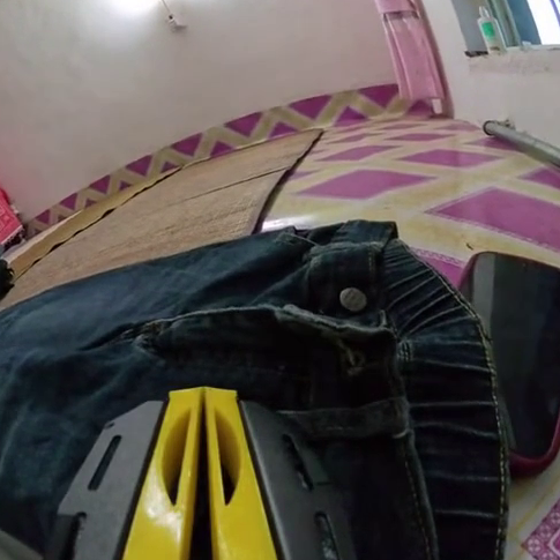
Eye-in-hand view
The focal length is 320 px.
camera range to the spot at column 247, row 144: 238.2 cm.
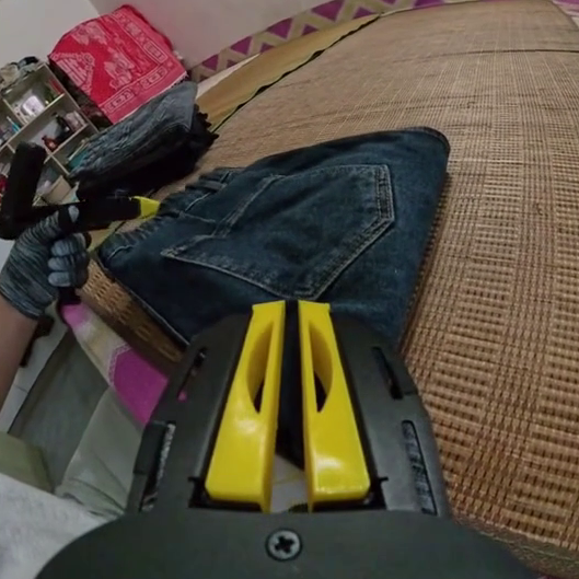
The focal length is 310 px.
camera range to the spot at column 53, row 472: 159.0 cm.
